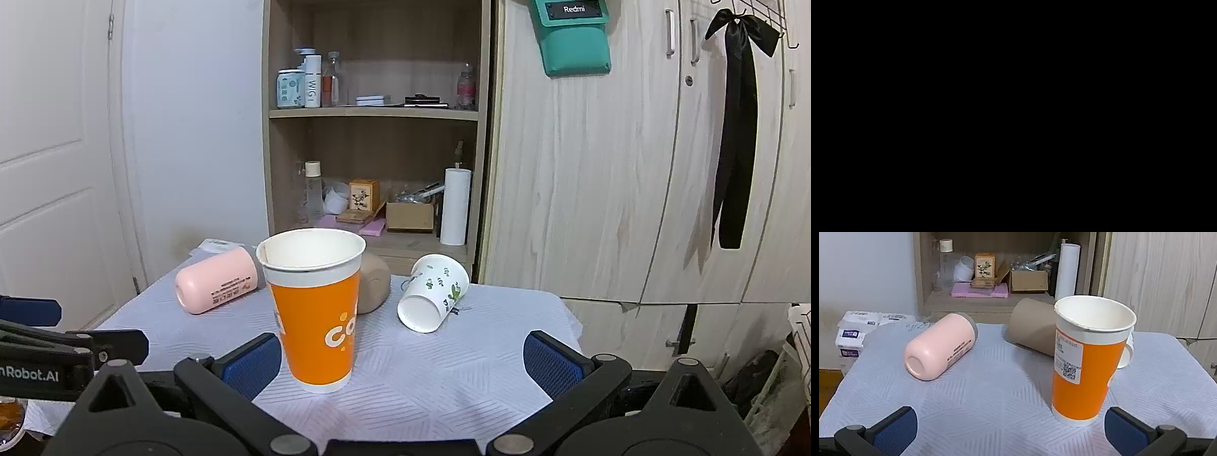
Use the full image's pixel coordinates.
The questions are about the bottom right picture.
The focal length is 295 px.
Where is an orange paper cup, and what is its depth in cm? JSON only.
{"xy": [1085, 365], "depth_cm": 27.7}
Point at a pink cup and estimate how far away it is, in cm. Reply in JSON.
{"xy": [941, 346], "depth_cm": 37.8}
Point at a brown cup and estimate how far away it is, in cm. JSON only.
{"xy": [1030, 332], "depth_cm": 44.2}
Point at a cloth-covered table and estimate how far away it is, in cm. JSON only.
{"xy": [988, 397], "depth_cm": 36.6}
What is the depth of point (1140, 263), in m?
0.713
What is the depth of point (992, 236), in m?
0.993
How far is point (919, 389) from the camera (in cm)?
37.0
